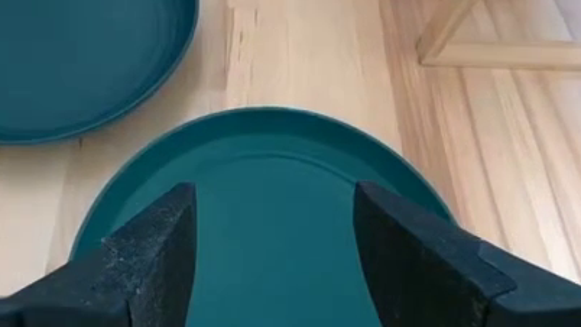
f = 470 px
Panning which way, right or left, would be a mistake if you want the dark teal plate located at (39, 16) centred in the shot? -> Right
To centre the dark teal plate located at (39, 16) in a zoomed-in view, which direction should the view window pan, left or right? -> Left
